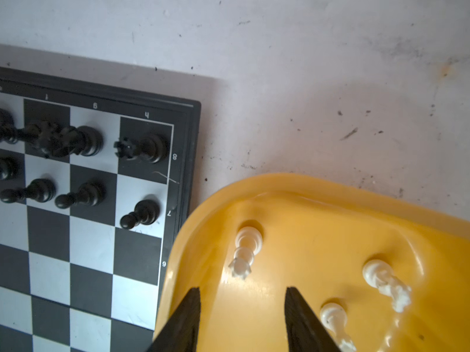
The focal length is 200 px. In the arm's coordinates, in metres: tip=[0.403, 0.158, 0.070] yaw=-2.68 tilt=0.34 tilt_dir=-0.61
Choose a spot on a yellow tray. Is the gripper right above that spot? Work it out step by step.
Yellow tray: pixel (454, 275)
Where the gripper would land: (244, 279)
Gap right in the picture ≈ 0.119 m
Gap up in the picture ≈ 0.000 m
Picture right, in the arm's axes = (cos(yaw), sin(yaw)) = (cos(-2.68), sin(-2.68)) = (-0.895, -0.445)
Picture up, in the arm's axes = (-sin(yaw), cos(yaw)) = (0.445, -0.895)
Move = gap right × picture right + gap up × picture up = 0.119 × (-0.895, -0.445) + 0.000 × (0.445, -0.895) = (-0.107, -0.053) m
Target = tip + move = (0.403, 0.158) + (-0.107, -0.053) = (0.296, 0.105) m
Distance to move = √((-0.107)² + (-0.053)²) = 0.119 m
Lined up (within 0.02 m)? 0.119 ≥ 0.02, so no
